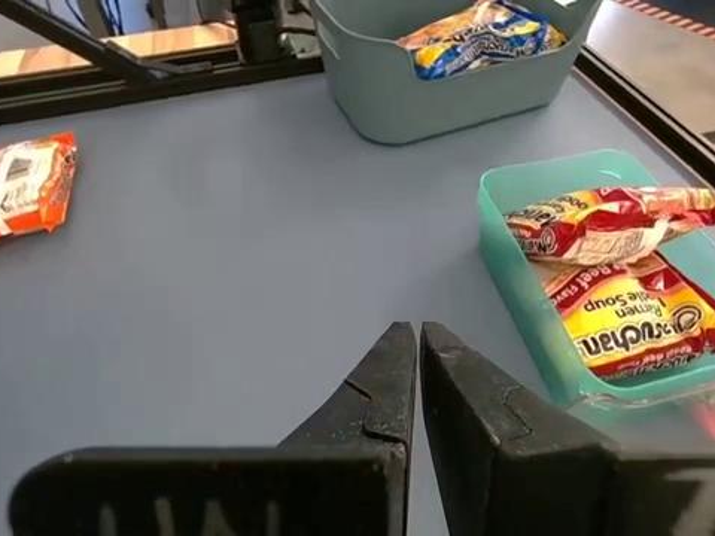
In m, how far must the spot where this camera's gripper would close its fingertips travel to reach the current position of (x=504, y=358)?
0.243

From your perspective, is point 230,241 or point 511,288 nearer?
point 511,288

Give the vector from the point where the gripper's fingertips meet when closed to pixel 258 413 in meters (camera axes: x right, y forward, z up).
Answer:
(-0.079, 0.206, -0.074)

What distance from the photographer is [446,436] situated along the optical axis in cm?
8.4

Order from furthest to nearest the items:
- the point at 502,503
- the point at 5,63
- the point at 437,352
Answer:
1. the point at 5,63
2. the point at 437,352
3. the point at 502,503

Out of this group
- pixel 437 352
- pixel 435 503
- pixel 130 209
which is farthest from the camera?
pixel 130 209

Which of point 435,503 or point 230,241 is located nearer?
point 435,503

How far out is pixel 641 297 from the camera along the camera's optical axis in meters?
0.305

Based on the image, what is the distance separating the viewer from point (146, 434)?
30.9cm

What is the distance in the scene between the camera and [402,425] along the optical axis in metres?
0.064

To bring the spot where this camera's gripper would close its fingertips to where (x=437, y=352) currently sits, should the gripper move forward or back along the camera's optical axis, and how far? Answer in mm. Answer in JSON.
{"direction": "back", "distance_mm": 19}

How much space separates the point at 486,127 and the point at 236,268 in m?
0.301

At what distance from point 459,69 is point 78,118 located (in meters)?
0.417

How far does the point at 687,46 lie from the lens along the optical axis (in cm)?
241.7

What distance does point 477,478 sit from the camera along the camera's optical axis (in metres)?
0.069

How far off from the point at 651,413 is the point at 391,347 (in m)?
0.285

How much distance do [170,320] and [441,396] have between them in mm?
319

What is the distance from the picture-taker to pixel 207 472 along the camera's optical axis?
3.6 centimetres

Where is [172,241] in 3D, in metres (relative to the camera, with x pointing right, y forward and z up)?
(-0.155, 0.419, 0.022)

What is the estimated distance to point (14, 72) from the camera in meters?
0.627

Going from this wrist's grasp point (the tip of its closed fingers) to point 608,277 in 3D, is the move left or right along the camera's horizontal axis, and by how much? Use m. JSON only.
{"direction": "right", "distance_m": 0.148}

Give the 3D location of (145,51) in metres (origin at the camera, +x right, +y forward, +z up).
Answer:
(-0.275, 0.646, 0.282)

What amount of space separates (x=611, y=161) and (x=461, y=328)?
178 millimetres

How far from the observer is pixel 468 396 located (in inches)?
2.84

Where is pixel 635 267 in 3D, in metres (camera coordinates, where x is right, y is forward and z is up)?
(0.192, 0.327, 0.001)

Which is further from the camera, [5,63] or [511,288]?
[5,63]

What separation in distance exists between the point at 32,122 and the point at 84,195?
16.3 cm
